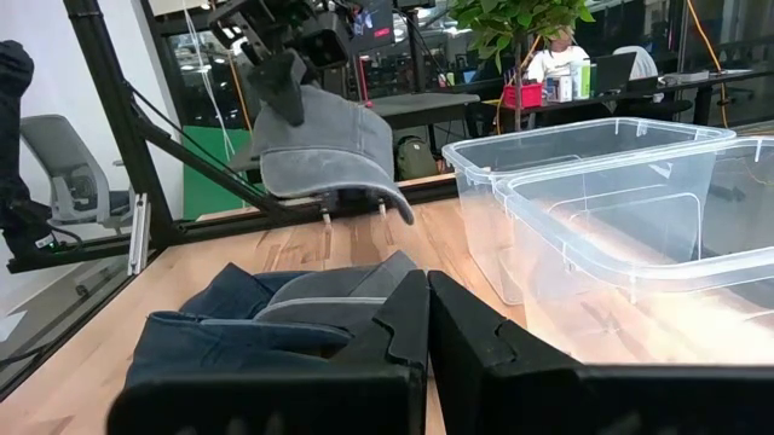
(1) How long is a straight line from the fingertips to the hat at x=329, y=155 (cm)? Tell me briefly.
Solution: Distance from the fingertips to the hat at x=329, y=155: 29.5 centimeters.
